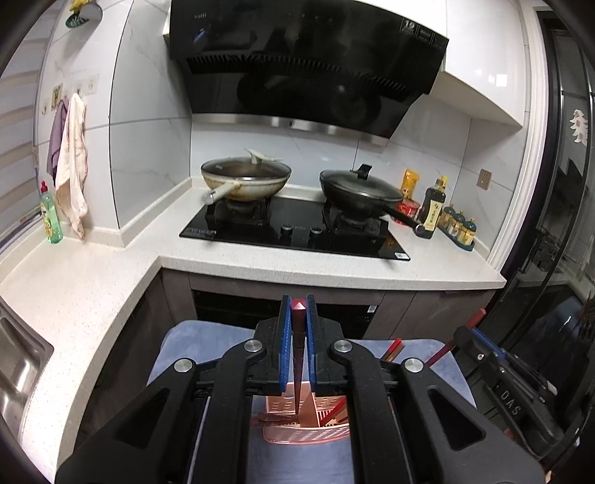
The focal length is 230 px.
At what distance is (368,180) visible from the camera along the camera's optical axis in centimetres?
76.3

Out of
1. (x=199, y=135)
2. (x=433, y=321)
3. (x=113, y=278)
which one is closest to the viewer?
(x=113, y=278)

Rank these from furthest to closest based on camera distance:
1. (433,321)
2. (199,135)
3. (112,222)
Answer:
(199,135) → (433,321) → (112,222)

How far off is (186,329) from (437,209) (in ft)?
3.237

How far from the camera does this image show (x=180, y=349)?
1.262 feet

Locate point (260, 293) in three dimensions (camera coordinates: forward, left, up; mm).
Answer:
(632, 107, -147)

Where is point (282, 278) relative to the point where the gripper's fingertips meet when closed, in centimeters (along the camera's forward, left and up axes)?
(46.4, 4.1, -6.3)

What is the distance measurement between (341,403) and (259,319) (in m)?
0.467

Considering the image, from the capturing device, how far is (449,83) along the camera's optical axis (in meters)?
0.560

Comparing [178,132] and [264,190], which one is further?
[178,132]

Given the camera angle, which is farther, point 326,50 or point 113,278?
point 326,50

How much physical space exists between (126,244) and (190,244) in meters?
0.209

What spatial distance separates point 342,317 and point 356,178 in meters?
0.469

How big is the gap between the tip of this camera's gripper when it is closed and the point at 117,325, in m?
0.456

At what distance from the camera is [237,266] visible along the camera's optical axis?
1.877 ft

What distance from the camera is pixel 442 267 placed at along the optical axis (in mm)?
712

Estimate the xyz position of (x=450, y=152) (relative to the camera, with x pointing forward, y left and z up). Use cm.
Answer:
(99.2, -84.4, 49.0)

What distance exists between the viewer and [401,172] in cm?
105.7

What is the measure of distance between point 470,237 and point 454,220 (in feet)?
0.441

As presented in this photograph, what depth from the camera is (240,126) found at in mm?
920

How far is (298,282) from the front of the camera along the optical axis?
603 mm

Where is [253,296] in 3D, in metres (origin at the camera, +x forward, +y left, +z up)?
(0.637, 0.129, -0.157)

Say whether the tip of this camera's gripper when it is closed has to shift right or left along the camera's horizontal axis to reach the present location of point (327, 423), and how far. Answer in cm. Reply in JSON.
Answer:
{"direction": "right", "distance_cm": 4.5}

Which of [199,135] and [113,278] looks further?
[199,135]

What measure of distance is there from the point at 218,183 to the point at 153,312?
0.429 m

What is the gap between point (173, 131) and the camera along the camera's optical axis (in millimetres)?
743

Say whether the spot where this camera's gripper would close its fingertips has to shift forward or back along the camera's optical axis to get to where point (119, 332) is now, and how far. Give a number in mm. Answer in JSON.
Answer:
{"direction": "forward", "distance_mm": 215}
